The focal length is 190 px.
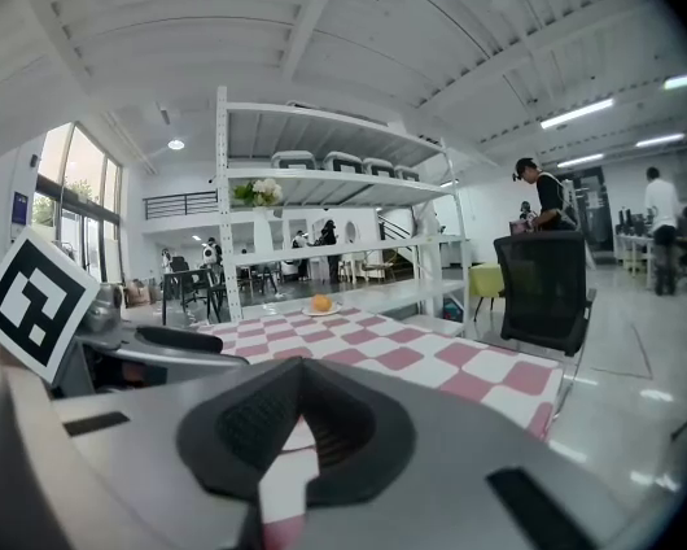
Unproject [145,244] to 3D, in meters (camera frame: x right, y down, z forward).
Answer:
(-5.609, -0.834, 3.875)

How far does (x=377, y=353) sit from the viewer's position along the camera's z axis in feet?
1.308

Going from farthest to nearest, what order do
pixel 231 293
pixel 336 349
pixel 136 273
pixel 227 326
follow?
pixel 136 273 → pixel 231 293 → pixel 227 326 → pixel 336 349

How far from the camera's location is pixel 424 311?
88.00 inches

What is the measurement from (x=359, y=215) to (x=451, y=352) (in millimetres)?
4112

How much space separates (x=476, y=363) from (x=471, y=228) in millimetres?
5407

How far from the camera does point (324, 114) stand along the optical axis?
3.236 ft

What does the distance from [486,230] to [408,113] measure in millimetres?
3511

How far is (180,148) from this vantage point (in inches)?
140.62

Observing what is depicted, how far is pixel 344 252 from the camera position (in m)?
1.066

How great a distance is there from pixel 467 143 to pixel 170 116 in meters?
6.100

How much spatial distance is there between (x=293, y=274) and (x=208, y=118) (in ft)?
14.996

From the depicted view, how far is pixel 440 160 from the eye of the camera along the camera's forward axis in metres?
3.926

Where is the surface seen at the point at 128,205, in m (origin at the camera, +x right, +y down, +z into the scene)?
(-5.656, -1.847, 3.169)

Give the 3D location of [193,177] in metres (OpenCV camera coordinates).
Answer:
(-4.424, -2.982, 4.437)

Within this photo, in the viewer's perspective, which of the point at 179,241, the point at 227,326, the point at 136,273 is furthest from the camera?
the point at 179,241

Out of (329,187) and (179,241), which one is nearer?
(329,187)

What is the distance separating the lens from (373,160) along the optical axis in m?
1.350

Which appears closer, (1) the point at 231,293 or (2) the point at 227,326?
(2) the point at 227,326

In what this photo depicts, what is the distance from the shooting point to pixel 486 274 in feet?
6.346

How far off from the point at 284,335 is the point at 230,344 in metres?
0.158

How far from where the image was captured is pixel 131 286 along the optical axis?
302.5cm
